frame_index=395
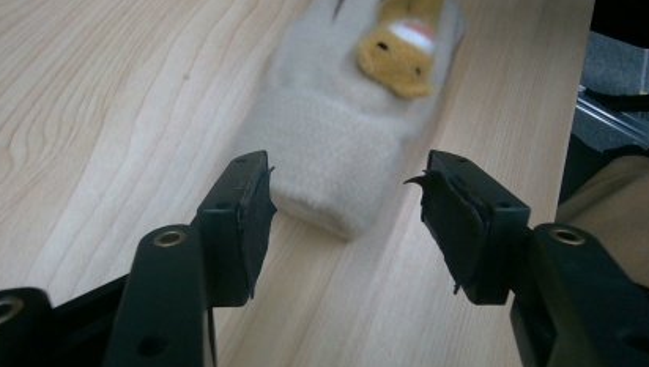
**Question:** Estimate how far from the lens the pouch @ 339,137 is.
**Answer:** 0.171 m

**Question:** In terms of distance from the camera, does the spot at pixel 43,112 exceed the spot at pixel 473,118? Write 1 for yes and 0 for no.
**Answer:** 0

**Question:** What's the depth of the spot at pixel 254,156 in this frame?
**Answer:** 0.109 m

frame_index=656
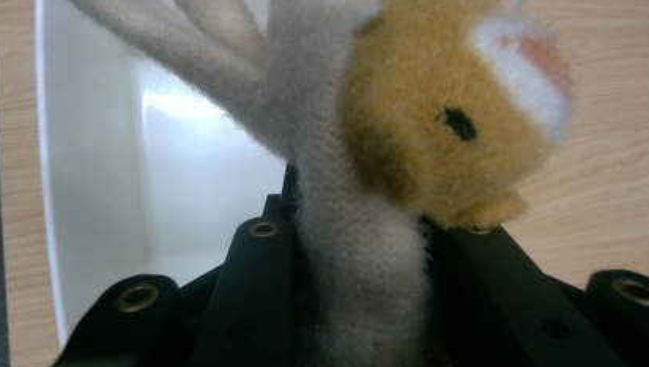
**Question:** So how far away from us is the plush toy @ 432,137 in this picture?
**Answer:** 0.063 m

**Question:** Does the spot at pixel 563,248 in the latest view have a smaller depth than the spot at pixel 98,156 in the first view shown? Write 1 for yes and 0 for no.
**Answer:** 0

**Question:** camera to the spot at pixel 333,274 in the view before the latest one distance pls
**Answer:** 0.173 m

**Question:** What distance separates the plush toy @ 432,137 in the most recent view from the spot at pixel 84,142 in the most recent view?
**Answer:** 0.262 m

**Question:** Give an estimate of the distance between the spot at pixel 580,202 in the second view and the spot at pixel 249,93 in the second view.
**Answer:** 0.346 m

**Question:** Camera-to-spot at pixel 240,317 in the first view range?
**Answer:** 0.160 m

